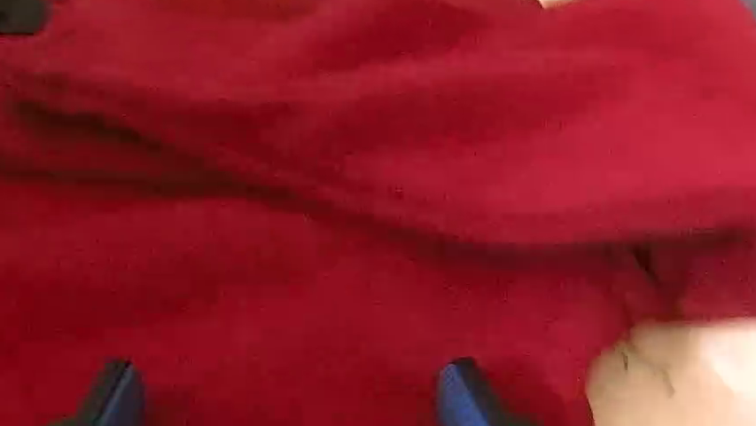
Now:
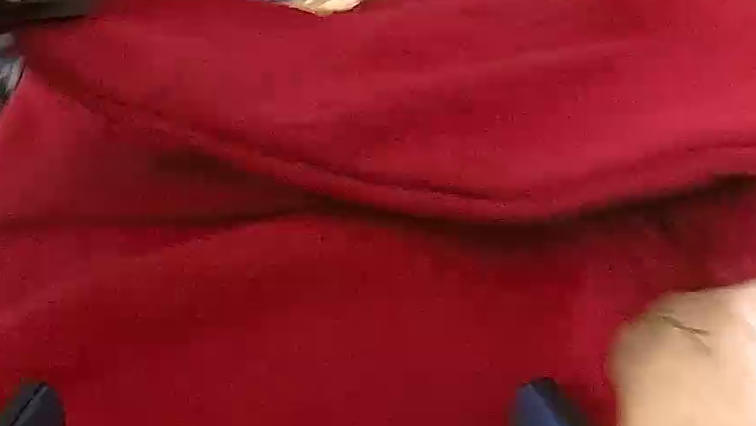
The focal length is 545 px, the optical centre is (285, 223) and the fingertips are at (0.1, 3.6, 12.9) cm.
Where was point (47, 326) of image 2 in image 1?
out of view
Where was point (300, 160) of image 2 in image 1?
[265, 158]
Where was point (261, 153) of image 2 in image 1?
[222, 147]
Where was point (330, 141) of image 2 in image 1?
[297, 143]
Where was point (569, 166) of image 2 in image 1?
[556, 198]
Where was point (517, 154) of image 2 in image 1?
[500, 179]
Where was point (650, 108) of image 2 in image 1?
[644, 149]
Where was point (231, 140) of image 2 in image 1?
[190, 131]
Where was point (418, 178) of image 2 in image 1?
[392, 191]
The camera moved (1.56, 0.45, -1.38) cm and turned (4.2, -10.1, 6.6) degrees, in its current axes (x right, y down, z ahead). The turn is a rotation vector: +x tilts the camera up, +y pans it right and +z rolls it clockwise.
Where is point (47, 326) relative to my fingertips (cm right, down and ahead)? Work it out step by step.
Same point in image 1: out of view, so can't triangulate
Estimated depth: about 16.0 cm
Right of the camera: about -7.6 cm
Down from the camera: about 3.3 cm
Offset = (right, down, depth) - fingertips = (-7.6, 3.3, 16.0) - (0.1, 3.6, 12.9) = (-7.7, -0.3, 3.1) cm
Between the fingers? no
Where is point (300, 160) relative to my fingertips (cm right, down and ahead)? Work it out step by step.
Same point in image 1: (265, 158)
Lens distortion: small
With the camera's turn undone = (265, 158) rotated by (-4.2, 10.1, -6.6) degrees = (356, 195)
Shift in x = 356 - 300 = 56 px
Pixels from centre = 356 - 285 = 71 px
Depth = (focal length * move right - pixels from centre * move ahead) / shift = (545 * 1.56 - 71 * (-1.38)) / 56 = (850.2 - (-97.98)) / 56 = 948.18 / 56 = 16.9 cm
Right of the camera = (x - centre x) * depth / focal length = (300 - 285) * 16.9 / 545 = 0.5 cm
Down from the camera = (y - centre y) * depth / focal length = (160 - 223) * 16.9 / 545 = -2.0 cm
Offset = (right, down, depth) - fingertips = (0.5, -2.0, 16.9) - (0.1, 3.6, 12.9) = (0.4, -5.6, 4.0) cm
Between the fingers? no
